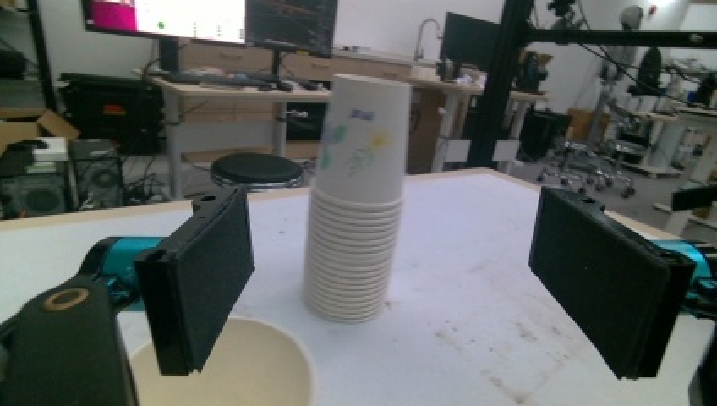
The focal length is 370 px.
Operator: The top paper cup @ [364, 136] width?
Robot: Roughly 59 millimeters.
